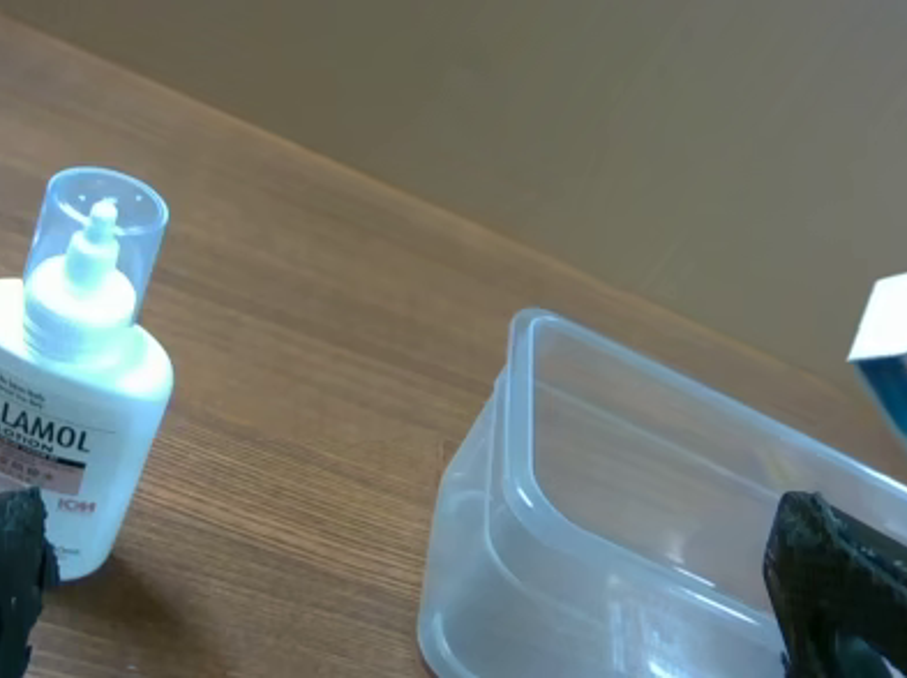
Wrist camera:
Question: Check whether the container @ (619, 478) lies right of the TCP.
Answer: Yep.

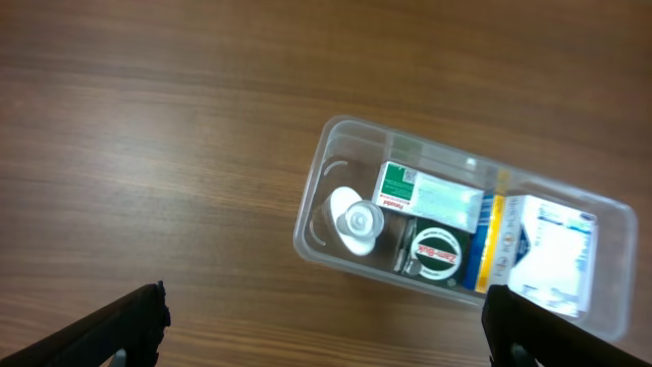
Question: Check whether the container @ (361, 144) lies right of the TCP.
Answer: Yep.

